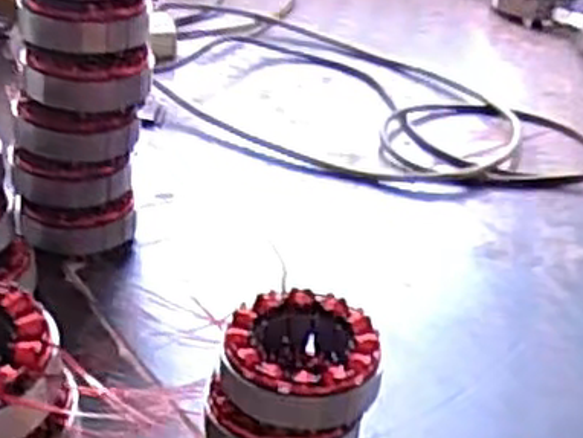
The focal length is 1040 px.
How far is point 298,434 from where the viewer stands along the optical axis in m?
0.555

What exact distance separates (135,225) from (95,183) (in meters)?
0.079

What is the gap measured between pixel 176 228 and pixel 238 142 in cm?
14.8

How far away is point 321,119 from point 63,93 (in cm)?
35.4

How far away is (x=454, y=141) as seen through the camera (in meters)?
0.955

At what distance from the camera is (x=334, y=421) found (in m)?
0.557

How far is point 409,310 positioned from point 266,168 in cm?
22.3

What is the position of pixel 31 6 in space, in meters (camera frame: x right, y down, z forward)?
(-0.169, -0.138, 0.673)

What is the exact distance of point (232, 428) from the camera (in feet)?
1.862

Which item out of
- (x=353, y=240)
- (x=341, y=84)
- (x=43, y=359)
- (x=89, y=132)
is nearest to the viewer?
(x=43, y=359)

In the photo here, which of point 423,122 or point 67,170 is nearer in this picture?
point 67,170

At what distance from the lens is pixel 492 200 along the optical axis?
0.872m

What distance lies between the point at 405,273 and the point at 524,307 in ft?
0.292

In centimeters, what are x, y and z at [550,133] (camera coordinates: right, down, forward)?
(23.1, -7.6, 95.7)

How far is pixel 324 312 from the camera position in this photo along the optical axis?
1.961 feet

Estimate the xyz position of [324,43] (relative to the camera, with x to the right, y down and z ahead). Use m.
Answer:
(0.036, -0.194, 1.164)

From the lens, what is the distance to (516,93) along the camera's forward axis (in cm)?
107.9

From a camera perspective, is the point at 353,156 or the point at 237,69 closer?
the point at 353,156

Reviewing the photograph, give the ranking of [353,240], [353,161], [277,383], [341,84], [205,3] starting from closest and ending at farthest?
[277,383] → [353,240] → [353,161] → [341,84] → [205,3]

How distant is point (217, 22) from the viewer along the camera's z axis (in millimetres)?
1198

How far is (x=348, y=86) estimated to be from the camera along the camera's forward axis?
3.452 ft

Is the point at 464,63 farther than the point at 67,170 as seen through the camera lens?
Yes

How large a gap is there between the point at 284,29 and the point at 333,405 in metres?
0.698
